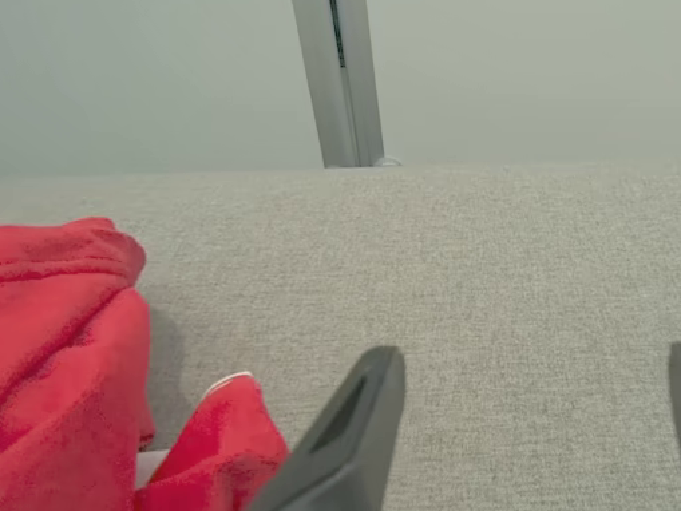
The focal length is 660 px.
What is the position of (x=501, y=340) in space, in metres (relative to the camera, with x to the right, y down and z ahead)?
(0.067, 0.036, 0.272)

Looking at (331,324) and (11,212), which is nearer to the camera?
(331,324)

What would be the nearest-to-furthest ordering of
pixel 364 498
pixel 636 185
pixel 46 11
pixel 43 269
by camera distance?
pixel 364 498
pixel 43 269
pixel 636 185
pixel 46 11

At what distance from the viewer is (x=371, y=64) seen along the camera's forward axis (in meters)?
0.759

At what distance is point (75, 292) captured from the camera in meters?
0.230

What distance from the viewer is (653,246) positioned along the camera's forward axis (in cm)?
32.3

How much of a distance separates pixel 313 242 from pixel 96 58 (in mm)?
539

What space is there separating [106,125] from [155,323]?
58.1cm

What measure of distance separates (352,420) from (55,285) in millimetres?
164

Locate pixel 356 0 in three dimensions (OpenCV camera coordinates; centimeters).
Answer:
(2.0, -26.6, 72.9)

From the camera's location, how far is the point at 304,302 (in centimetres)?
31.3

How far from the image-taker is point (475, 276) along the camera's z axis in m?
0.318

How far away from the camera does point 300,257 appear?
0.351m

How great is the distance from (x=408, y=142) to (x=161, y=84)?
0.898 ft

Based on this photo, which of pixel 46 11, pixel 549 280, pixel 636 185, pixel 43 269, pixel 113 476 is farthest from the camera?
pixel 46 11

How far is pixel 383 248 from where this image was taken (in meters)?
0.352

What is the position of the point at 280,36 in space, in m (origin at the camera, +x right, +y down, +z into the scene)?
(-0.059, -0.230, 0.753)

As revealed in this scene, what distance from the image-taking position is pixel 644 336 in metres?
0.260

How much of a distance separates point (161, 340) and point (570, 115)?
582 millimetres

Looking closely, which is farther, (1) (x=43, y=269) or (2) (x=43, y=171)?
(2) (x=43, y=171)

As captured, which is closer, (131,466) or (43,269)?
(131,466)

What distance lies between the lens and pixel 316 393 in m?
0.259
